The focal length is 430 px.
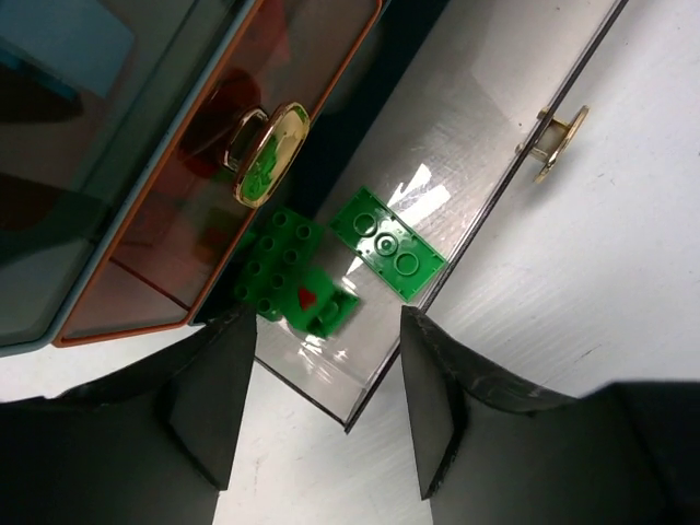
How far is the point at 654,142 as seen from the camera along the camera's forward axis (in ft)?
0.769

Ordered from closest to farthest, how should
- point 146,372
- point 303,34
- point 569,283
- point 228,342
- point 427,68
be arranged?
point 146,372 → point 228,342 → point 303,34 → point 569,283 → point 427,68

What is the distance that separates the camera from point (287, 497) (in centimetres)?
26.2

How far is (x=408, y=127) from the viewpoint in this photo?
260 mm

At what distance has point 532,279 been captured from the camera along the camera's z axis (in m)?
0.243

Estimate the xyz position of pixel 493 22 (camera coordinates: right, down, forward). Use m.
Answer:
(0.091, -0.146, 0.254)

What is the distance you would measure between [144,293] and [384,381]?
155mm

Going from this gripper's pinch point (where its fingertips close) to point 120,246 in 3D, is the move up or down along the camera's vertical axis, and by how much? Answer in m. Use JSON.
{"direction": "up", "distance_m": 0.022}

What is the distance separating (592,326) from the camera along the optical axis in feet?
0.772

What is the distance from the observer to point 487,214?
0.249 m

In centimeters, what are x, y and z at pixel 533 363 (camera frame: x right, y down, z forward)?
(10.8, 5.5, 24.0)

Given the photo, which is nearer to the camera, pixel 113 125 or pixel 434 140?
pixel 113 125

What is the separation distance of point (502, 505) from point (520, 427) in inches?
0.81

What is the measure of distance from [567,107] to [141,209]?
235 millimetres

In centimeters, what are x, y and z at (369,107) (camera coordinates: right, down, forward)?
(1.7, -9.8, 26.4)

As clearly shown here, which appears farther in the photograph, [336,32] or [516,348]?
[516,348]

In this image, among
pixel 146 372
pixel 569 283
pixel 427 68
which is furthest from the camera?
pixel 427 68

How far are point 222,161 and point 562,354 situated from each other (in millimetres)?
206

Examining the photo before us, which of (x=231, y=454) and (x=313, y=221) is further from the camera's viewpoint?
(x=313, y=221)

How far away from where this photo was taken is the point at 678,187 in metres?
0.231

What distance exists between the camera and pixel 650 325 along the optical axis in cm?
23.0

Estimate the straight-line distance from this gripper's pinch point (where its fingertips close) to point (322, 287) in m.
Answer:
0.099

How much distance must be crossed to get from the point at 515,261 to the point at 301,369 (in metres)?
0.142

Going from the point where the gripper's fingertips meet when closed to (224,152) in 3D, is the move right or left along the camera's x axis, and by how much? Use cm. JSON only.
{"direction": "left", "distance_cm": 3.4}

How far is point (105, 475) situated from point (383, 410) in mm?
211

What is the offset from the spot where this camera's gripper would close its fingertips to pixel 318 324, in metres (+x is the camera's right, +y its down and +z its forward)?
(-0.008, 0.017, 0.101)

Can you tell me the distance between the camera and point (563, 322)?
0.781 ft
